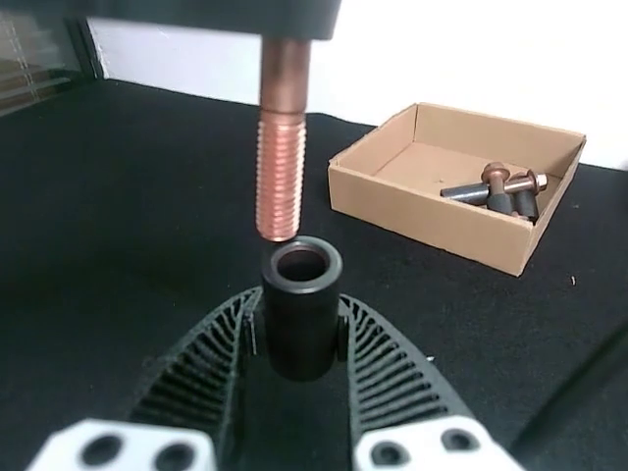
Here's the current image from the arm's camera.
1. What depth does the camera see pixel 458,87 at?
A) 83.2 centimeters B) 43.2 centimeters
B
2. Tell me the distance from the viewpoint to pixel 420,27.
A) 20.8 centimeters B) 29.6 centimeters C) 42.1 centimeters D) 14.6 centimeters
C
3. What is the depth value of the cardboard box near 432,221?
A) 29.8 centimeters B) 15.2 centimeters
A
